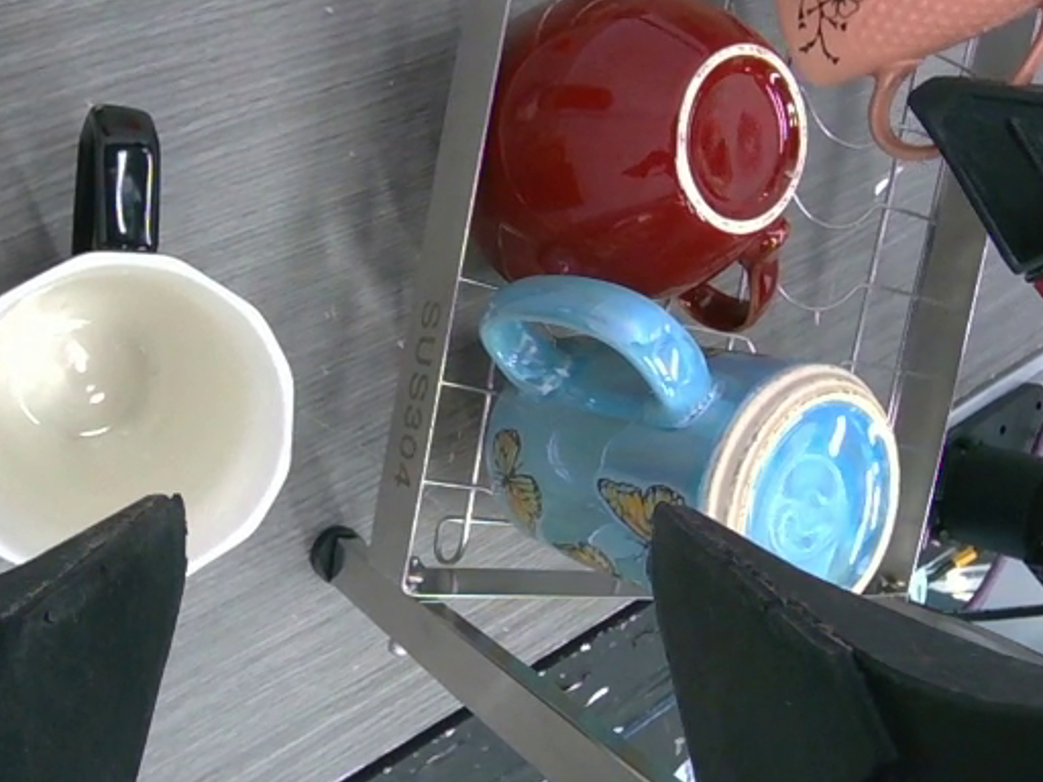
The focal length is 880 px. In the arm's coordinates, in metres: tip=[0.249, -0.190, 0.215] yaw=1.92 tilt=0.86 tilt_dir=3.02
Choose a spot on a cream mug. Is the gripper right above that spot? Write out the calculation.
Cream mug: at (121, 373)
Spot straight below the gripper: (254, 433)
Gap right in the image ~ -0.020 m
Gap up in the image ~ 0.009 m
Image right, in the arm's axes = (cos(yaw), sin(yaw)) = (cos(1.92), sin(1.92)) = (-0.342, 0.940)
Image up, in the arm's axes = (-sin(yaw), cos(yaw)) = (-0.940, -0.342)
Move = gap right * image right + gap up * image up = -0.020 * (-0.342, 0.940) + 0.009 * (-0.940, -0.342) = (-0.002, -0.022) m
Target = tip + move = (0.249, -0.190) + (-0.002, -0.022) = (0.247, -0.212) m
Length of the move = sqrt((-0.002)**2 + (-0.022)**2) = 0.022 m
Lined up (within 0.02 m)? 0.022 >= 0.02, so no
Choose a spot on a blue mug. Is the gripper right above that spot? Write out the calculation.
Blue mug: at (642, 424)
Spot straight below the gripper: (254, 433)
Gap right in the image ~ 0.113 m
Gap up in the image ~ -0.003 m
Image right, in the arm's axes = (cos(yaw), sin(yaw)) = (cos(1.92), sin(1.92)) = (-0.342, 0.940)
Image up, in the arm's axes = (-sin(yaw), cos(yaw)) = (-0.940, -0.342)
Move = gap right * image right + gap up * image up = 0.113 * (-0.342, 0.940) + (-0.003) * (-0.940, -0.342) = (-0.036, 0.107) m
Target = tip + move = (0.249, -0.190) + (-0.036, 0.107) = (0.213, -0.083) m
Length of the move = sqrt((-0.036)**2 + 0.107**2) = 0.113 m
Lined up (within 0.02 m)? 0.113 >= 0.02, so no
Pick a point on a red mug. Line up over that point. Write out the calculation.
Red mug: at (648, 123)
Spot straight below the gripper: (254, 433)
Gap right in the image ~ 0.115 m
Gap up in the image ~ 0.085 m
Image right, in the arm's axes = (cos(yaw), sin(yaw)) = (cos(1.92), sin(1.92)) = (-0.342, 0.940)
Image up, in the arm's axes = (-sin(yaw), cos(yaw)) = (-0.940, -0.342)
Move = gap right * image right + gap up * image up = 0.115 * (-0.342, 0.940) + 0.085 * (-0.940, -0.342) = (-0.119, 0.079) m
Target = tip + move = (0.249, -0.190) + (-0.119, 0.079) = (0.130, -0.111) m
Length of the move = sqrt((-0.119)**2 + 0.079**2) = 0.143 m
Lined up before the move (within 0.02 m)? 0.143 >= 0.02, so no
